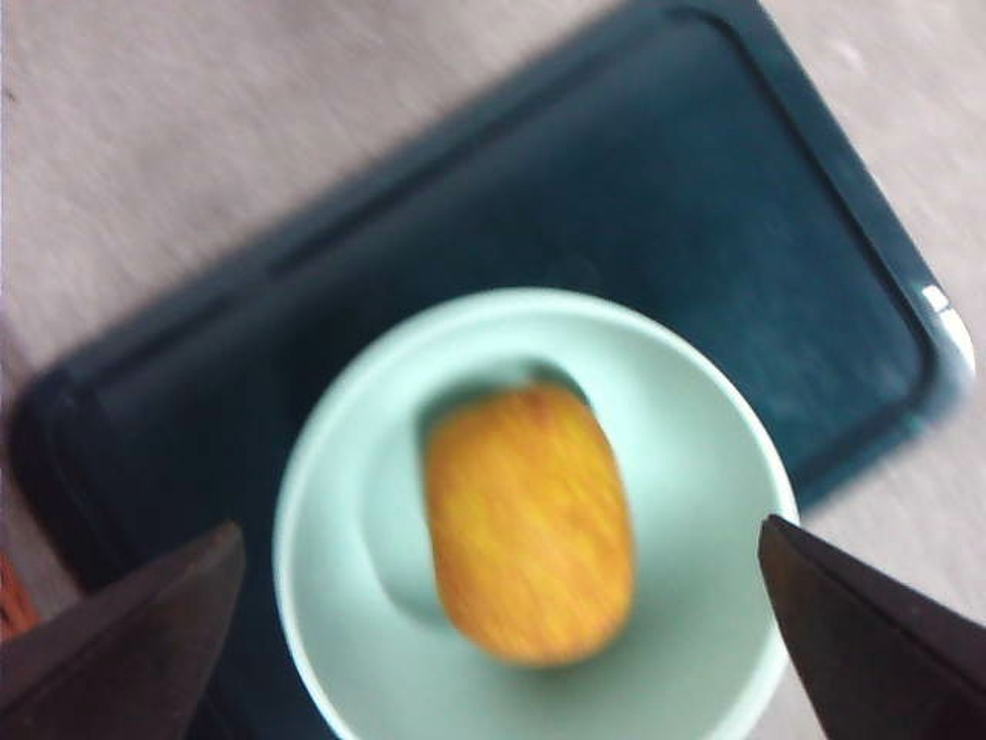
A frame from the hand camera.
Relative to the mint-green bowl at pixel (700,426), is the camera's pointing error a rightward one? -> no
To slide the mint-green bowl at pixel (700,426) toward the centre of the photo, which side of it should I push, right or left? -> right
